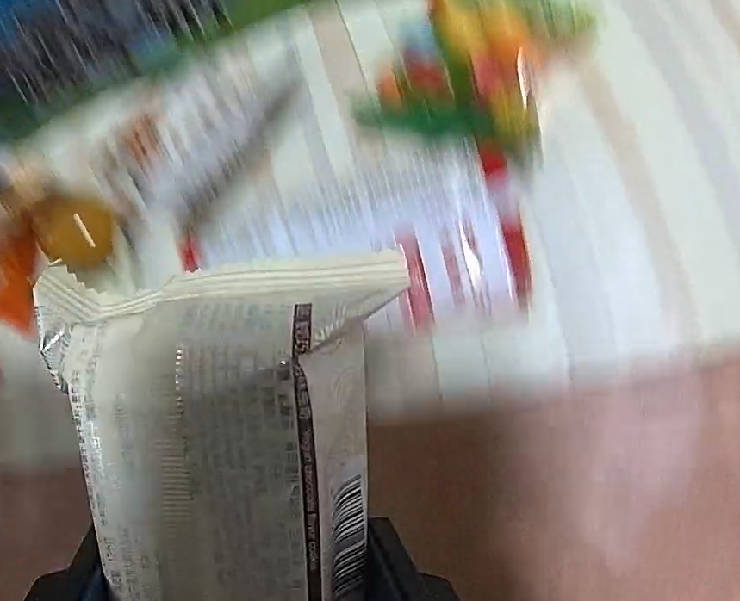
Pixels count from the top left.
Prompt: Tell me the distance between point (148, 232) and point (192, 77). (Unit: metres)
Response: They're about 0.083 m apart.

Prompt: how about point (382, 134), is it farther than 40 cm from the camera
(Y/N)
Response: N.

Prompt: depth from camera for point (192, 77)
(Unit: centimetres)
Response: Roughly 23.6 cm.

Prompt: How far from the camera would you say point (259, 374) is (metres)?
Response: Around 0.088 m.

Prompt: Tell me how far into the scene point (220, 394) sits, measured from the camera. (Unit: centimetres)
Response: Its depth is about 8.7 cm.

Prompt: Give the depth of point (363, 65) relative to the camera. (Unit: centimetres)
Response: Around 21.2 cm.

